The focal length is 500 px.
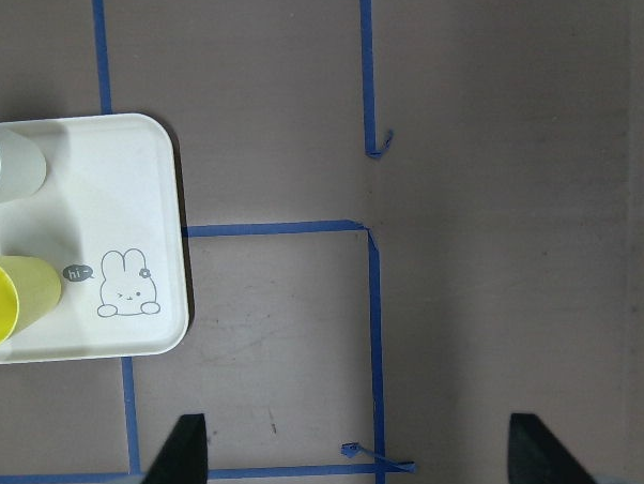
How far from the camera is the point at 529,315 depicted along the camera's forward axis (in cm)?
47.0

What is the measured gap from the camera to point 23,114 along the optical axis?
0.455m

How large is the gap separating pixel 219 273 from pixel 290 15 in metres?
0.243

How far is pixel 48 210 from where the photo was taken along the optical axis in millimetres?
462

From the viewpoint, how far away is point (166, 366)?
1.565 feet

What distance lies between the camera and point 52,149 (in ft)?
1.497

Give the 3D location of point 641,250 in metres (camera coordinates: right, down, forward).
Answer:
(0.300, 0.008, 0.464)

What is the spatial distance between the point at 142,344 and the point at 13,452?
0.566ft

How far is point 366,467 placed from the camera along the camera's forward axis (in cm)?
48.5

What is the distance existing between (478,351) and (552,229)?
0.440 ft

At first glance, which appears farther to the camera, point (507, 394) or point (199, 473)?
point (507, 394)

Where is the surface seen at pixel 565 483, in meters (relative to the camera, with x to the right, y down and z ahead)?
(0.055, 0.055, 0.111)

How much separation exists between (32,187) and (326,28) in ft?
0.985

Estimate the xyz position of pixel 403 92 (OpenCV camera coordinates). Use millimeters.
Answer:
(74, -136, 451)

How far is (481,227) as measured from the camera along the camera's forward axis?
463mm

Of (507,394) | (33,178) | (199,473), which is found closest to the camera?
(199,473)

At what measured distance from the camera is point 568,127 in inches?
17.86

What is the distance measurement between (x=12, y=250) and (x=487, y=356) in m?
0.461

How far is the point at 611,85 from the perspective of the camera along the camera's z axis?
45.0 centimetres

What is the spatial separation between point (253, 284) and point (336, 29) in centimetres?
24.5

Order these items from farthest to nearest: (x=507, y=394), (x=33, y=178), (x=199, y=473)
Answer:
(x=507, y=394), (x=33, y=178), (x=199, y=473)

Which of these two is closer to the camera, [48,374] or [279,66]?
[279,66]

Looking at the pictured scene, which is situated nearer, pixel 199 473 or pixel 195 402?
pixel 199 473
